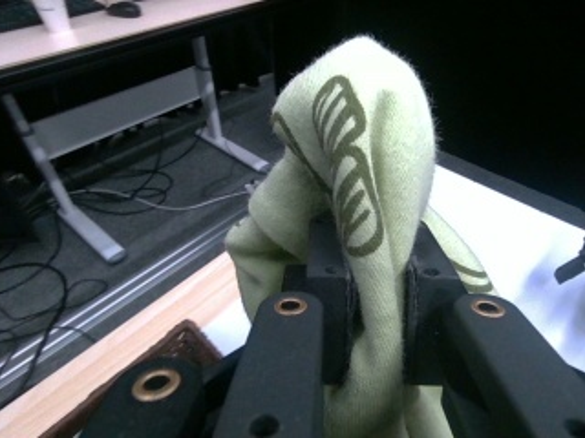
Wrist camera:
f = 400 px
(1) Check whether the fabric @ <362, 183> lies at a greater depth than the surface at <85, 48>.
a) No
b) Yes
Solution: a
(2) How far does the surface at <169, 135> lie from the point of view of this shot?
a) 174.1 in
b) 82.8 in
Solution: b
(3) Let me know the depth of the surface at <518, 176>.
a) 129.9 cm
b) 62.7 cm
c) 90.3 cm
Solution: a
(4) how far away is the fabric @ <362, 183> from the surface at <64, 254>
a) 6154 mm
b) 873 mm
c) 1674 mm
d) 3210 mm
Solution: c
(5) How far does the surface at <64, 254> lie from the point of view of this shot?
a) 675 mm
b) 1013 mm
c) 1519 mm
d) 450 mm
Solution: c
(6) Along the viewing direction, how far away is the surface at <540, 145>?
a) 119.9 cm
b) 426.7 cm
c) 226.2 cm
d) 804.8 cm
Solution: a
